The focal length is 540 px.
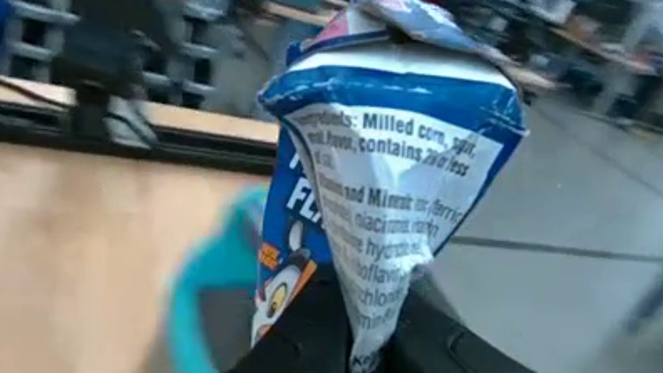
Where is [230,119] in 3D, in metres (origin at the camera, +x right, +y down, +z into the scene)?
(-0.172, -0.113, 0.906)

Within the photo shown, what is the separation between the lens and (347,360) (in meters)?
0.074

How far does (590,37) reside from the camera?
17.972 ft

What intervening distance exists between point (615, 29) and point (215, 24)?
4.577m

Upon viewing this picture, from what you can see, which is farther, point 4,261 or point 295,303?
point 4,261

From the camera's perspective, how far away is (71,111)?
2.150ft

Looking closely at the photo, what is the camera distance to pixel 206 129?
2.735ft

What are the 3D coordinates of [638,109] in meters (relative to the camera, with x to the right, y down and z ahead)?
(3.087, -0.776, 5.680)

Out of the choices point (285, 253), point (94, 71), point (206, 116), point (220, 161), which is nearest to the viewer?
point (285, 253)

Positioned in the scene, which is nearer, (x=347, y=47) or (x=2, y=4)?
(x=347, y=47)

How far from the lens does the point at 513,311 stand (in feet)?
7.871

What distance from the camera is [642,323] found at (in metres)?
2.700

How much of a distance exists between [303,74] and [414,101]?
0.66 inches

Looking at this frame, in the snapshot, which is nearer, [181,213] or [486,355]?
[486,355]

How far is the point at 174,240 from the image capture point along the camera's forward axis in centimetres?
59.4

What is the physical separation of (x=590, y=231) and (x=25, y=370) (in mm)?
3680

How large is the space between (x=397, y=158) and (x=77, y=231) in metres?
0.542

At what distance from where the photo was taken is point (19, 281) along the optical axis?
460 millimetres

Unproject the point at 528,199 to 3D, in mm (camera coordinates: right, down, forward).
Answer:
(1287, 89, 3665)

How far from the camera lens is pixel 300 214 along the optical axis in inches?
4.79

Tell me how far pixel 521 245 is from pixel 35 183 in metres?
2.813

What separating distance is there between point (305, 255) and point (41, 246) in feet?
1.562

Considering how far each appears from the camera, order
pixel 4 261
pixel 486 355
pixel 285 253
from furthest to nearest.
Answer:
pixel 4 261 > pixel 285 253 > pixel 486 355
